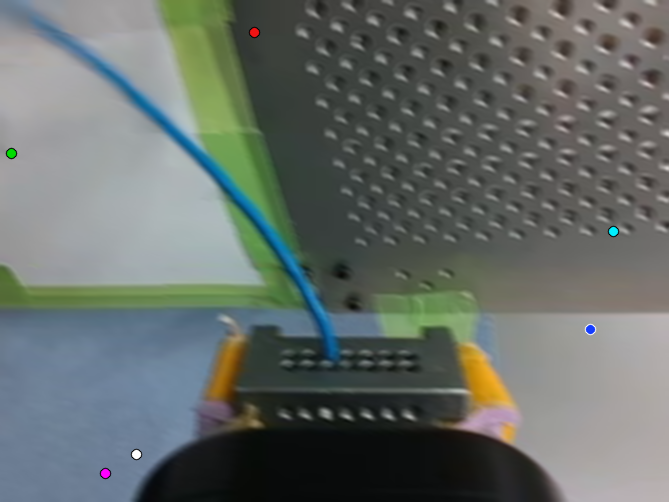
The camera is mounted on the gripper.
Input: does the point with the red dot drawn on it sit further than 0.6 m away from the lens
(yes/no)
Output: No.
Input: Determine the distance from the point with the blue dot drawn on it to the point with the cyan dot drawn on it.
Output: 0.200 m.
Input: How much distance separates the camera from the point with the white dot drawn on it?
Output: 0.646 m.
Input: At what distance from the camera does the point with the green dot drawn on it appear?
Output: 0.459 m.
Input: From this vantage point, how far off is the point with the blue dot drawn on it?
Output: 0.538 m.
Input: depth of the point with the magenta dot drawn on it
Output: 0.655 m.
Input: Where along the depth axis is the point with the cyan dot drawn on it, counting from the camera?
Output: 0.365 m.
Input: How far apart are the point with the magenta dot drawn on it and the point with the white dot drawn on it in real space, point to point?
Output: 0.043 m.
